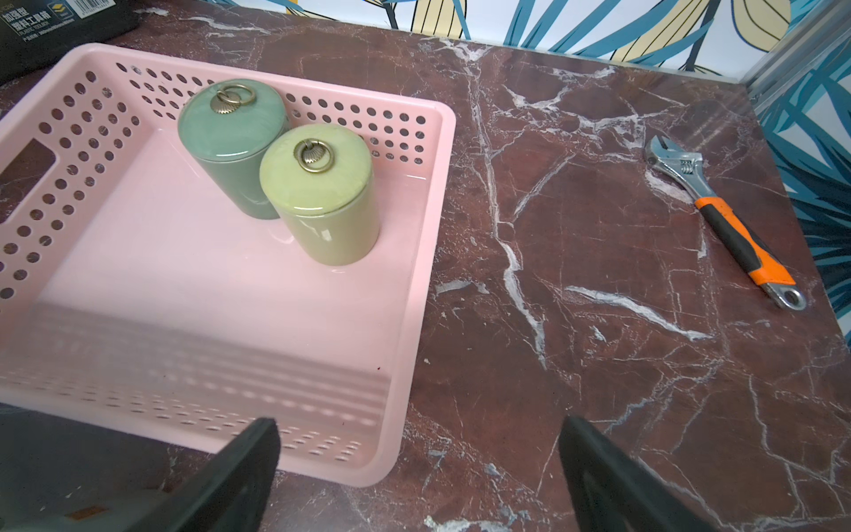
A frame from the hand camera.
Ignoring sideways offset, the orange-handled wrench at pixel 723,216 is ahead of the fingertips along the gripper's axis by 23cm.
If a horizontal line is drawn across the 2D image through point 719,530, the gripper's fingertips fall above it.
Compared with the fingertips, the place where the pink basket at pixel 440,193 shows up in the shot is higher.
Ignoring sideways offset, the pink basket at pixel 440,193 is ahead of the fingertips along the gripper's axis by 15cm.
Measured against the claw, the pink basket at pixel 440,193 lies right.
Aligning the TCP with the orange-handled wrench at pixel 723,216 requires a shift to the right.
